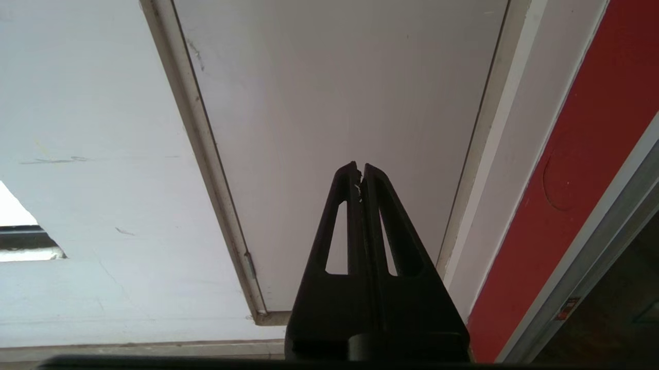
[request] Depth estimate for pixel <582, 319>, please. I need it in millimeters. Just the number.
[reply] 683
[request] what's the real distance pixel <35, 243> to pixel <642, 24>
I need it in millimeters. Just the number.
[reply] 1234
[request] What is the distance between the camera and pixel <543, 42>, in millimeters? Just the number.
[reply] 492
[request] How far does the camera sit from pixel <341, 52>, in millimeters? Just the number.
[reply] 525
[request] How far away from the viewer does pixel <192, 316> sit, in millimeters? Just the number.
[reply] 970
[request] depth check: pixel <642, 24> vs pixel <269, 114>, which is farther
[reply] pixel <269, 114>
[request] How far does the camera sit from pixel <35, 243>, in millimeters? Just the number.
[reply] 821
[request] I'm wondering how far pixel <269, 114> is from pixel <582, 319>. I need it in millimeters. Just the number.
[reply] 749
